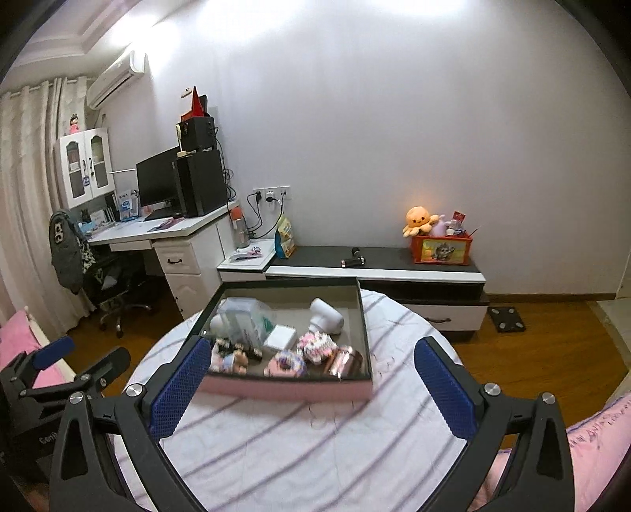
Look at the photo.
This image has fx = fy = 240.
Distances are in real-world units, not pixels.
the spot at <228, 347> to the spot at <196, 453> dist	17.6 cm
the spot at <127, 141> to the spot at <238, 420> depth separation	118.3 cm
depth of the spot at <228, 347>	35.2 cm
camera range to the spot at <400, 466>	19.0 cm
the spot at <292, 85> depth	108.8 cm
the spot at <127, 141>–the spot at <238, 420> distance	232.9 cm
